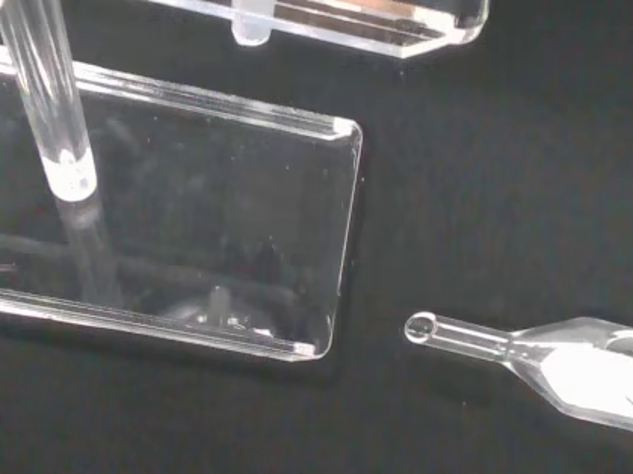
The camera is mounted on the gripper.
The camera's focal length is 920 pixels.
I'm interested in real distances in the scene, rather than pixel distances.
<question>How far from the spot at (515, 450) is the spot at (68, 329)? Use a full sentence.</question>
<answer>The straight-line distance between the spot at (68, 329) and the spot at (515, 450) is 0.160 m.</answer>
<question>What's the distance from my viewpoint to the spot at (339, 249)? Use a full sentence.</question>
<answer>The z-distance from the camera to the spot at (339, 249) is 0.341 m.</answer>
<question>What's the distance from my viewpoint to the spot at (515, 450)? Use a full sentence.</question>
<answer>The scene depth at the spot at (515, 450) is 0.322 m.</answer>
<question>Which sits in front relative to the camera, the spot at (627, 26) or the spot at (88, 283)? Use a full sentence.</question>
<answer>Checking the spot at (627, 26) against the spot at (88, 283), the one with less depth is the spot at (88, 283).</answer>
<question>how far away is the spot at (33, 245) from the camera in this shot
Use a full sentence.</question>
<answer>The distance from the camera to the spot at (33, 245) is 0.326 m.</answer>
